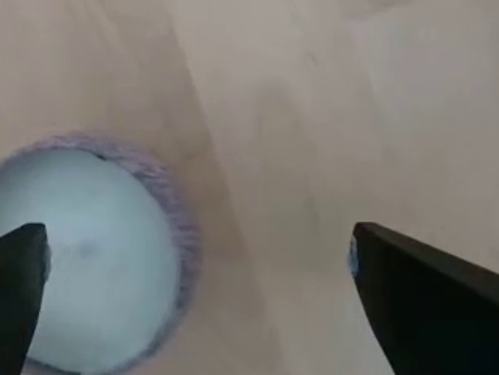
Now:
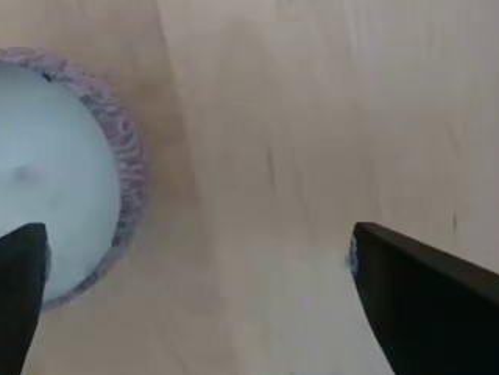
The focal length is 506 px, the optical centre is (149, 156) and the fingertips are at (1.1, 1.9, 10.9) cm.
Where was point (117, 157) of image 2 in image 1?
[171, 225]
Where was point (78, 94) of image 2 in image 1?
[131, 170]
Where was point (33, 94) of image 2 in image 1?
[90, 174]
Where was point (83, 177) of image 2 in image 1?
[143, 247]
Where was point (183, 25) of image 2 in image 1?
[216, 92]
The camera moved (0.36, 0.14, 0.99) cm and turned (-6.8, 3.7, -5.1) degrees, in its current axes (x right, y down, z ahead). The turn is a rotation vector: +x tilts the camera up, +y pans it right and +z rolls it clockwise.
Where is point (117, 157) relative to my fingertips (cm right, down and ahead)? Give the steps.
Same point in image 1: (171, 225)
Lens distortion: small
With the camera's turn undone = (171, 225) rotated by (6.8, -3.7, 5.1) degrees = (135, 165)
Parallax in x = 135 - 117 = 18 px
Pixels from centre = 135 - 149 = -14 px
Depth = (focal length * move right - pixels from centre * move ahead) / parallax = (506 * 0.36 - (-14) * 0.99) / 18 = (182.16 - (-13.86)) / 18 = 196.02 / 18 = 10.9 cm
Right of the camera = (x - centre x) * depth / focal length = (117 - 149) * 10.9 / 506 = -0.7 cm
Down from the camera = (y - centre y) * depth / focal length = (157 - 156) * 10.9 / 506 = 0.0 cm
Offset = (right, down, depth) - fingertips = (-0.7, 0.0, 10.9) - (1.1, 1.9, 10.9) = (-1.8, -1.9, 0.0) cm
Between the fingers? maybe
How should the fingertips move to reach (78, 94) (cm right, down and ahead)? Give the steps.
Same point in image 1: (131, 170)
Lens distortion: small
With the camera's turn undone = (131, 170) rotated by (6.8, -3.7, 5.1) degrees = (100, 107)
Parallax in x = 100 - 78 = 22 px
Pixels from centre = 100 - 149 = -49 px
Depth = (focal length * move right - pixels from centre * move ahead) / parallax = (506 * 0.36 - (-49) * 0.99) / 22 = (182.16 - (-48.51)) / 22 = 230.67 / 22 = 10.5 cm
Right of the camera = (x - centre x) * depth / focal length = (78 - 149) * 10.5 / 506 = -1.5 cm
Down from the camera = (y - centre y) * depth / focal length = (94 - 156) * 10.5 / 506 = -1.3 cm
Offset = (right, down, depth) - fingertips = (-1.5, -1.3, 10.5) - (1.1, 1.9, 10.9) = (-2.6, -3.2, -0.4) cm
Between the fingers? no
